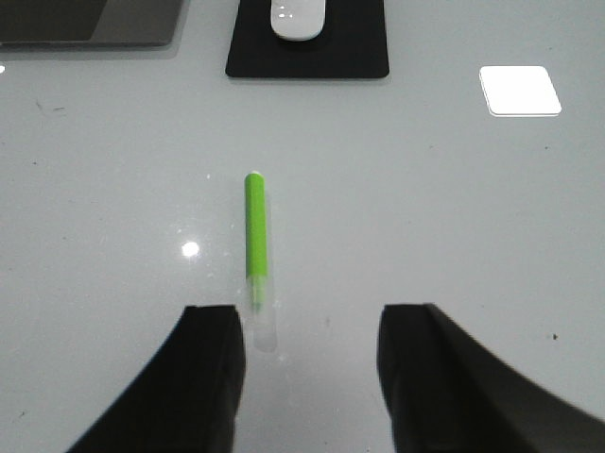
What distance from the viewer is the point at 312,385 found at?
29.7 centimetres

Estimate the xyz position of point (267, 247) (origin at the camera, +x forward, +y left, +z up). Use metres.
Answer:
(0.355, 0.024, -0.024)

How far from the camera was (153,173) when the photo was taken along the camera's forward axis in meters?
0.400

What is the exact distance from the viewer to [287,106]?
442mm

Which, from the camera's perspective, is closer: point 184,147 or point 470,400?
point 470,400

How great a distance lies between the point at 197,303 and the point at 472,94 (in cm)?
31.6

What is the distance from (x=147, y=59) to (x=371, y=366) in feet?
1.241

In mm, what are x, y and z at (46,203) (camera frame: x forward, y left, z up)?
(385, 207, 10)

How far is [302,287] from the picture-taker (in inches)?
13.20

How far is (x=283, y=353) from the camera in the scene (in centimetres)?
30.9

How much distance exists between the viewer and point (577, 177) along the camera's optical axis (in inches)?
15.10

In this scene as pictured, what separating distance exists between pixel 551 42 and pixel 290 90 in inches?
10.83

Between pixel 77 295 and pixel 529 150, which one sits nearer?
pixel 77 295

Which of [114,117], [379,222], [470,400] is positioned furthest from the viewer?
[114,117]

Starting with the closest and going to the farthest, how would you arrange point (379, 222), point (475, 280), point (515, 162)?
point (475, 280) → point (379, 222) → point (515, 162)

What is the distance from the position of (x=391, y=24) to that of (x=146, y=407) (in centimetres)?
51.0

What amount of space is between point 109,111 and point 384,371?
0.416 m

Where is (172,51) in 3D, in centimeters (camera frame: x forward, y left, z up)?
(49.4, 13.4, 17.4)

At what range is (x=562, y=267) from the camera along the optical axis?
13.32 inches

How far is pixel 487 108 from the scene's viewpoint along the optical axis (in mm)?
433

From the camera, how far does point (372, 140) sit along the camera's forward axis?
41.5 centimetres

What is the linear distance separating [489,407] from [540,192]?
34.6cm

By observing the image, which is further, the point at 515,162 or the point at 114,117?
the point at 114,117
